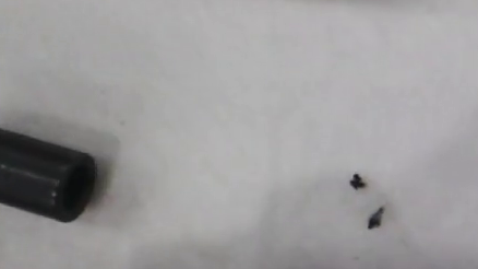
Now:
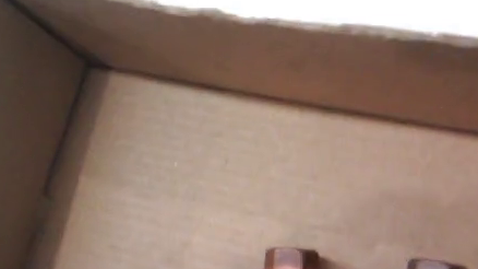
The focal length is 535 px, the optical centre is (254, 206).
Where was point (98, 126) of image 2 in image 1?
out of view
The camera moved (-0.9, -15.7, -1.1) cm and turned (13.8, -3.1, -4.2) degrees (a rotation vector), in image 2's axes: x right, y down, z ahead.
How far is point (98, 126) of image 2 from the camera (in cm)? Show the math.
In image 1: out of view, so can't triangulate
Depth ≈ 19.6 cm
